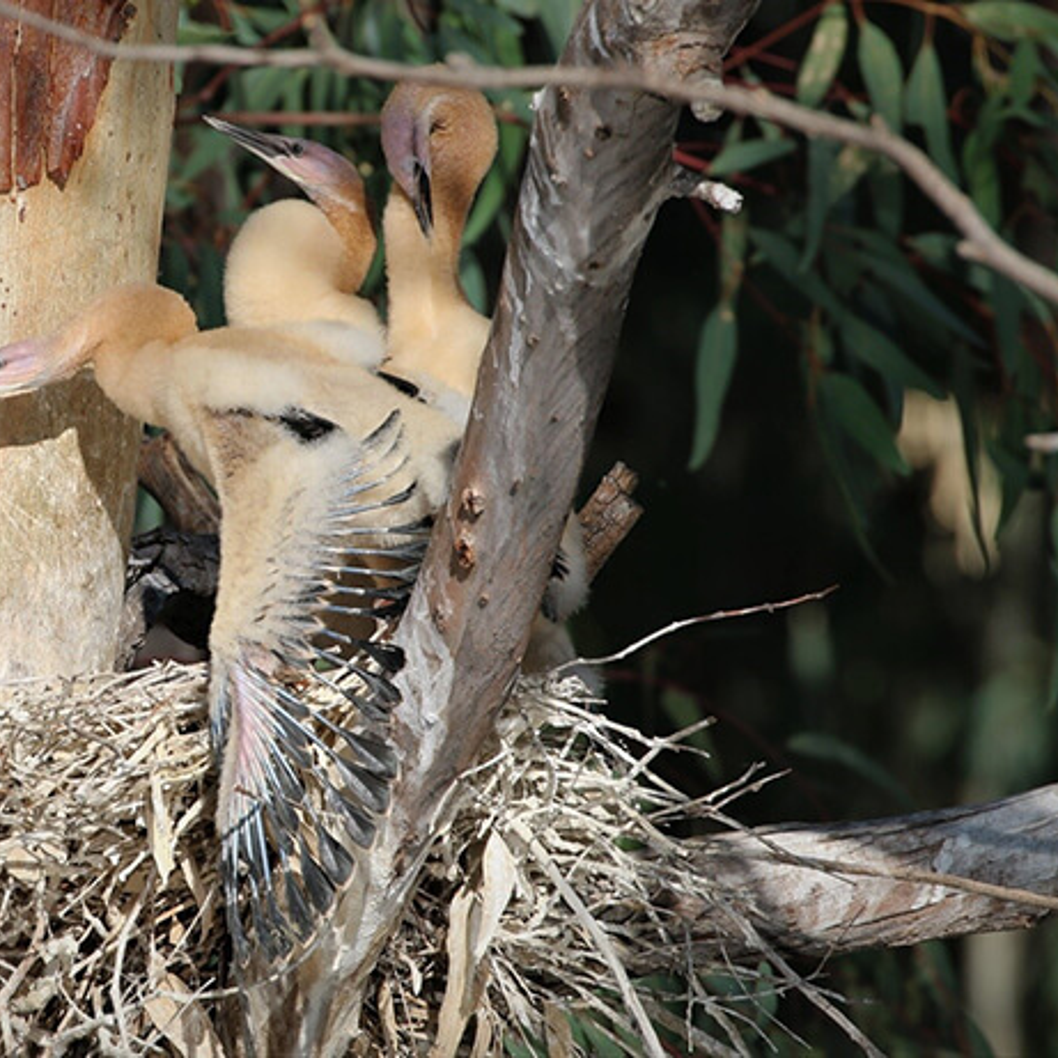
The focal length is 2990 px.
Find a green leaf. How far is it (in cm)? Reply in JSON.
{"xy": [712, 379], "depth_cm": 140.9}
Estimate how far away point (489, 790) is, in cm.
88.2
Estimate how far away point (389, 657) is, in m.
0.842
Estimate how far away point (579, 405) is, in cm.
78.3
